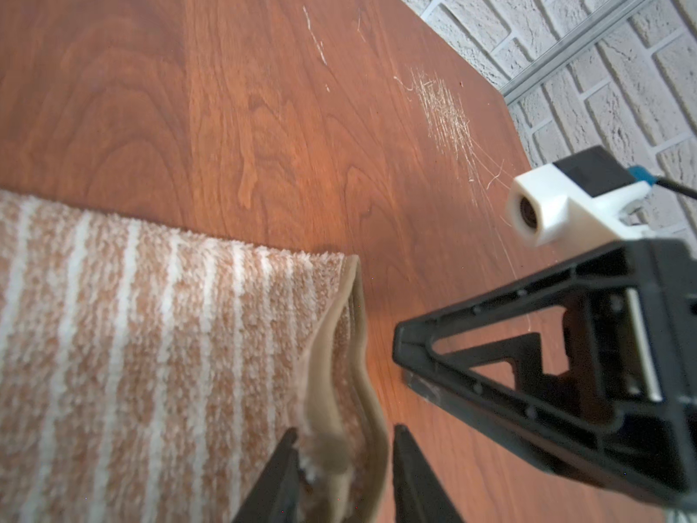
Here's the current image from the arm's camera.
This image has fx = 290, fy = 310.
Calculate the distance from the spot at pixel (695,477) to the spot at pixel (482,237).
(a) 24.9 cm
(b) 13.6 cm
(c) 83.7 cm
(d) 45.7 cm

a

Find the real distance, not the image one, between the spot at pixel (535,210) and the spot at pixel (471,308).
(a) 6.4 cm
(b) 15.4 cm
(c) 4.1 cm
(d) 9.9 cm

a

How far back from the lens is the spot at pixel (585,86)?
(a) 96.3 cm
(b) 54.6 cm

b

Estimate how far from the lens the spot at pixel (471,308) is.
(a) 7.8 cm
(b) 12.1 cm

b

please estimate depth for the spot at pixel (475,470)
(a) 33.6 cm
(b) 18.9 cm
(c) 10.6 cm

b

